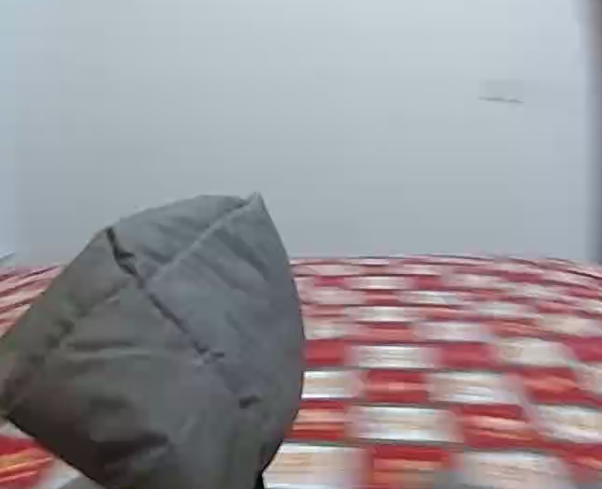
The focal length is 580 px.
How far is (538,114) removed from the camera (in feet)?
6.758

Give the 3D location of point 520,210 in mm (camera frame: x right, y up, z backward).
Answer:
(849, 153, -2118)

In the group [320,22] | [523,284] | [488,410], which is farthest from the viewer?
[320,22]

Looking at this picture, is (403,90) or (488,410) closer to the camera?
(488,410)

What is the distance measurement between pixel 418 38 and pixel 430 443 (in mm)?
1802

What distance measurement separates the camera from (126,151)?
216.0 cm

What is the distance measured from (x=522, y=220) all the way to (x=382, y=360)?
1540 millimetres

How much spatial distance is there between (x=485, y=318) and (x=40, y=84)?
1.964m

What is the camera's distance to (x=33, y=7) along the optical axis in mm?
2084

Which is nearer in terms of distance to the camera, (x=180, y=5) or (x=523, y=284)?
(x=523, y=284)

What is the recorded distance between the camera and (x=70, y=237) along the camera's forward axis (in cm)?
222.0

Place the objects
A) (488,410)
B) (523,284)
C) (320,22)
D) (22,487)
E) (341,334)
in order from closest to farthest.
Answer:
(22,487)
(488,410)
(341,334)
(523,284)
(320,22)

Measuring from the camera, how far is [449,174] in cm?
211.5

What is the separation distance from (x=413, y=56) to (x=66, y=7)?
136.7 cm

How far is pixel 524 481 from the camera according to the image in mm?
482

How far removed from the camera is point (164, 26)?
2.081m

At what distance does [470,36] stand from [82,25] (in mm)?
1496

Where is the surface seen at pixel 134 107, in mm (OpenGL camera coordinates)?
(-627, 550, -2134)

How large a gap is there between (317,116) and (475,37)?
69.1cm

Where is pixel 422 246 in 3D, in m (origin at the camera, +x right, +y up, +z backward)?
(0.459, 0.002, -2.156)

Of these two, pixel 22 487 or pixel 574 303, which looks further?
pixel 574 303

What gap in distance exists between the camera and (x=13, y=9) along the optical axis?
2087 millimetres

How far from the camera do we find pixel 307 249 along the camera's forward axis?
2180mm
